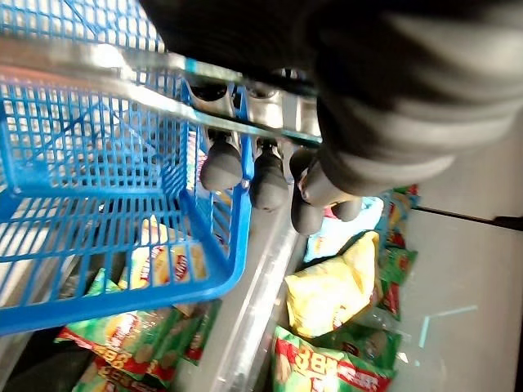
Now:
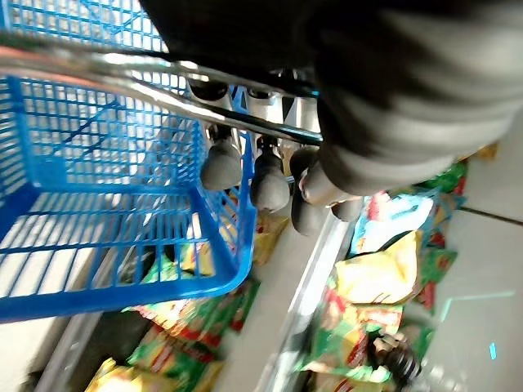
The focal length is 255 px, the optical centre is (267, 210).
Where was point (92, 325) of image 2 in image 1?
[16, 360]
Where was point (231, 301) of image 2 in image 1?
[186, 325]
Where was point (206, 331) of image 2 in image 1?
[157, 362]
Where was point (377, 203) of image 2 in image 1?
hidden
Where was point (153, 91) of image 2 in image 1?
on the gripper
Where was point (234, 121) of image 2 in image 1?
on the gripper
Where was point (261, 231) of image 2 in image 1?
hidden
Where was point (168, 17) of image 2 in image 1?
on the gripper
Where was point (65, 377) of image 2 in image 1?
out of view
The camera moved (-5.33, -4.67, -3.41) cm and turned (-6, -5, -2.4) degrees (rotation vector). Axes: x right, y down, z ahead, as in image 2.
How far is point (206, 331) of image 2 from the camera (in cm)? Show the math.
Match in image 1: (157, 362)
Lens distortion: small
Corrected for the turn = (157, 362) rotated by (6, 5, 2.4) degrees = (182, 320)
Disparity in x = 182 - 206 = -24 px
Pixels from centre = 182 - 267 = -85 px
Depth = (focal length · move right - pixels from centre · move ahead) / disparity = (255 · (-5.33) - (-85) · (-3.41)) / (-24) = (-1359.15 - 289.85) / (-24) = -1649 / (-24) = 68.7 cm
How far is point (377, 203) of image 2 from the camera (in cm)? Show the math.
Match in image 1: hidden, so can't triangulate
Estimated depth ≈ 51.1 cm
